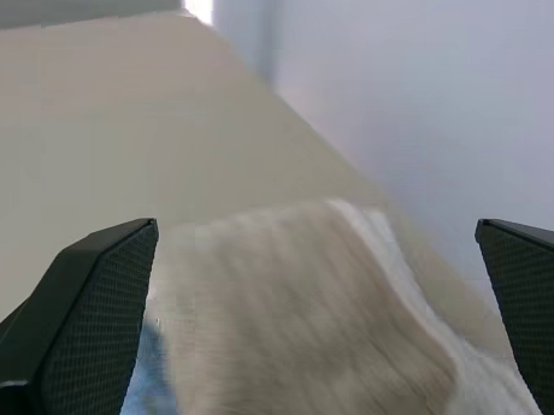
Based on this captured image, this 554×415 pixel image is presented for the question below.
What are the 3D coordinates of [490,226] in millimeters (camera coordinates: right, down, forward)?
(46, 4, 104)

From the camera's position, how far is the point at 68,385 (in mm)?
64

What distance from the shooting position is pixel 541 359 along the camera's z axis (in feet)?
0.28

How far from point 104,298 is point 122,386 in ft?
0.07

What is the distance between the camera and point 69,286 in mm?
68

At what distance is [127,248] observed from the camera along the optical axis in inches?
3.36

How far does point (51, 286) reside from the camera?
6.9 cm

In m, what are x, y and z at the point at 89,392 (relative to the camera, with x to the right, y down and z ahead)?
(-0.028, 0.027, 0.071)

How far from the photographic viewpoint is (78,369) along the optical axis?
6.7 cm

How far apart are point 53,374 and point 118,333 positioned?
23 millimetres

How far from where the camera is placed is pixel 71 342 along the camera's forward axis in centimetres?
6.4

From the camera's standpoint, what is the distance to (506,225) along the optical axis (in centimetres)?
10.0

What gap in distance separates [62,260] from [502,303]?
0.278 feet

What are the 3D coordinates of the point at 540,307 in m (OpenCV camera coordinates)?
(0.046, 0.017, 0.085)

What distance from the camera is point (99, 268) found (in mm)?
73
